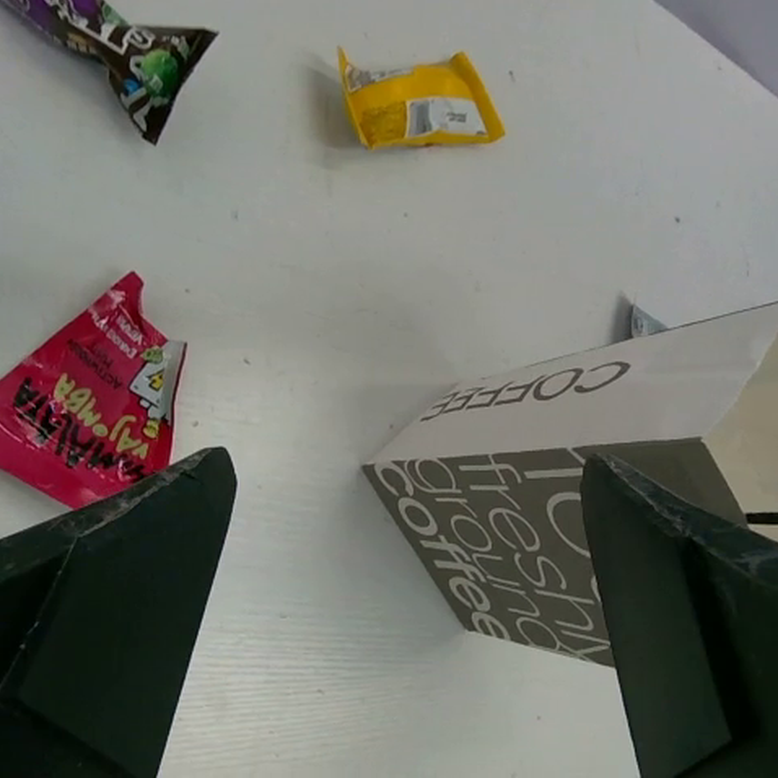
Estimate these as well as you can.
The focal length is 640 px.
(1) Is the pointing axis of your fingers within 1.4 inches of the yellow snack? (yes/no)
Solution: no
(2) Do you know how far the fingertips are from the glossy red-pink pouch?
Solution: 8.5 inches
(3) What's the along-axis gap between the gripper tips and the purple packet located at (148, 61)?
Solution: 9.3 inches
(4) Advance the TCP 4.4 inches along its approach direction: would it remain short of the bag located at (716, 407)? (yes/no)
Solution: no
